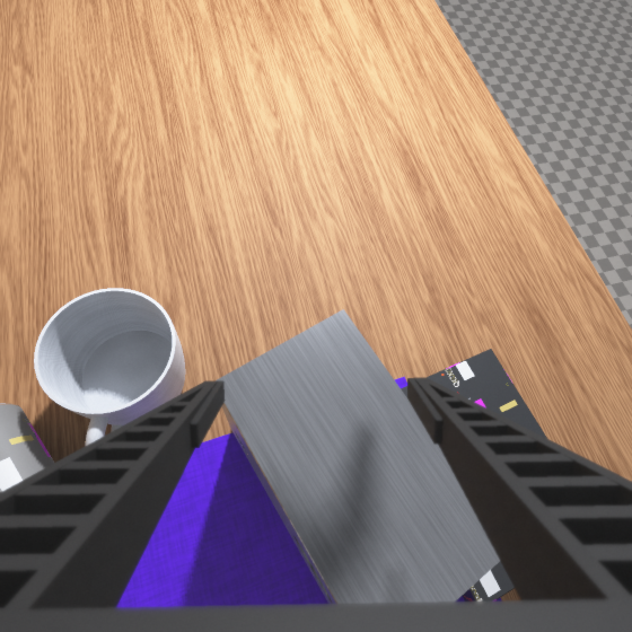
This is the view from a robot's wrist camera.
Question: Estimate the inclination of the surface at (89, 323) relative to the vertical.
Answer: approximately 3°

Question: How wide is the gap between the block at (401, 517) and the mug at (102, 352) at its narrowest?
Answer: approximately 4.2 cm

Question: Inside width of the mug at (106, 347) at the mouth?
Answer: approximately 7.9 cm

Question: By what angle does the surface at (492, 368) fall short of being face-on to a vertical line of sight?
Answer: approximately 0°

